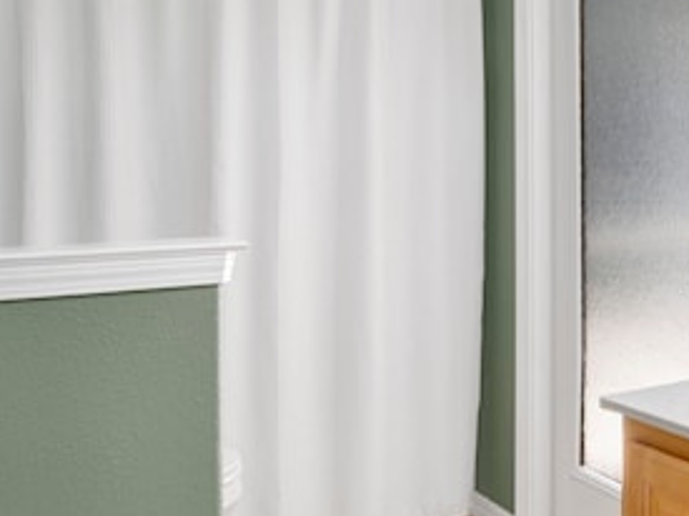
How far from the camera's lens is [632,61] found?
214 cm

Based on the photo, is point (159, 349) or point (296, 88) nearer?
point (159, 349)

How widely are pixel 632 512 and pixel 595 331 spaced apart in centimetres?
106

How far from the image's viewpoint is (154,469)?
1.54m

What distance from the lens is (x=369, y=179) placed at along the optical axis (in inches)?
102

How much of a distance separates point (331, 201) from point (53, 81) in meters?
0.82

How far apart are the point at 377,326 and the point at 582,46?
3.43 ft

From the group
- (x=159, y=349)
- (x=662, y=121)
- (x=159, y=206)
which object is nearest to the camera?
(x=159, y=349)

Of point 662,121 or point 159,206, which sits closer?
point 662,121

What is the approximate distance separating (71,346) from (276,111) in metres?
1.19

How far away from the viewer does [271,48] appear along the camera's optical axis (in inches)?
97.3

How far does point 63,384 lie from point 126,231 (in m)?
1.00

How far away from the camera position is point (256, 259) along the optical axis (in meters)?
2.50

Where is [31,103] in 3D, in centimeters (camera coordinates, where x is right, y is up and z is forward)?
(-79, 41, 230)

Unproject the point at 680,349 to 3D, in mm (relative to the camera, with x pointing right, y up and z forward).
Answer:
(848, -233, 2063)

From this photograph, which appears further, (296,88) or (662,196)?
(296,88)

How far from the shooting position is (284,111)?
2.49 m

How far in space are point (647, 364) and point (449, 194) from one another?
84 cm

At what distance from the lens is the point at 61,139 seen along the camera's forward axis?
2.36m

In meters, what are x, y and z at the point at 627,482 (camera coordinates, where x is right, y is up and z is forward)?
(0.47, -0.37, 1.39)

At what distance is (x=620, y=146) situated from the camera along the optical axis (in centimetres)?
222

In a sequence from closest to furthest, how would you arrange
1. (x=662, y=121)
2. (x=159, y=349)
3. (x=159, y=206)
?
1. (x=159, y=349)
2. (x=662, y=121)
3. (x=159, y=206)

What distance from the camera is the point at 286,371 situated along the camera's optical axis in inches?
101
